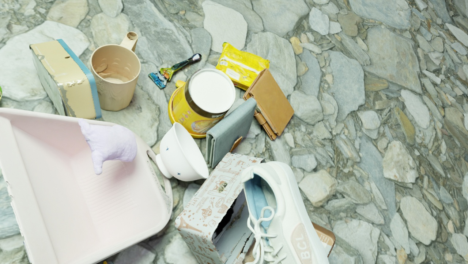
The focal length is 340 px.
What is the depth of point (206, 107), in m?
0.61
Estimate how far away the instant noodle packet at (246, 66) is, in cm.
79.9
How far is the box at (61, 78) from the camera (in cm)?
56.3
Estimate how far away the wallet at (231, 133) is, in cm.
67.3
